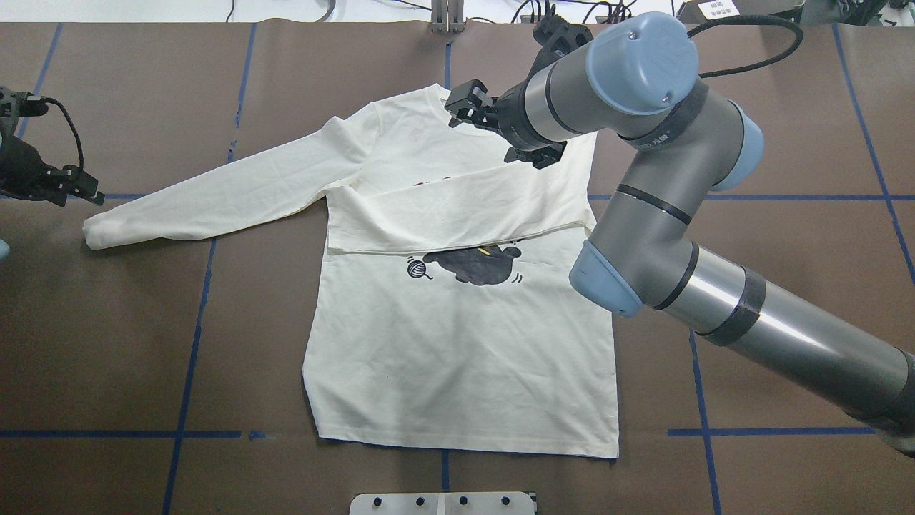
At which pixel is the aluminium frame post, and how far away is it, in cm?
(447, 16), 99.0 cm
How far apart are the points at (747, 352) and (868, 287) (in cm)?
57.5
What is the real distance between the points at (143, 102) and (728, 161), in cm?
102.2
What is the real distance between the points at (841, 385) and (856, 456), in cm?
44.0
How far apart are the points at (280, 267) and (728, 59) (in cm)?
96.9
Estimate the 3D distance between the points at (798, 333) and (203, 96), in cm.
103.1
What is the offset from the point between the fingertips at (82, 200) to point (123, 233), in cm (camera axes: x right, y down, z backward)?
7.2, 5.6, 0.5
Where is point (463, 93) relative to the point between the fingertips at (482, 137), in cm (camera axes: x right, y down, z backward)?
-2.6, -2.8, 9.9
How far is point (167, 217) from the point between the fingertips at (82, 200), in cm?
13.2
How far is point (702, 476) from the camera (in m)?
0.739
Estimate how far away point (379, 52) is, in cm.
101.9
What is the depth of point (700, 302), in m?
0.455
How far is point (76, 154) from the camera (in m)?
0.922
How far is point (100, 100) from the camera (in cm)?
97.1
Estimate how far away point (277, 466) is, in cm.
73.5
